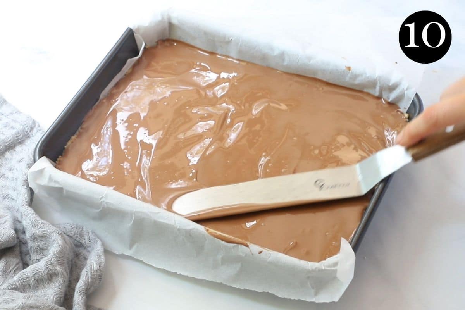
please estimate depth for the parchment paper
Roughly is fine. Approx. 19 inches
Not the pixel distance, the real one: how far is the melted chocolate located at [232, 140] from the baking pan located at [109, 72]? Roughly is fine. Approx. 5 inches
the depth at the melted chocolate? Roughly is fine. Approx. 22 inches
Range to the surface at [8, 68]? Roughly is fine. Approx. 26 inches
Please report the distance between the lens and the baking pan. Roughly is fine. Approx. 24 inches
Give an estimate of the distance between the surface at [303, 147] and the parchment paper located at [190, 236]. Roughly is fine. Approx. 5 inches
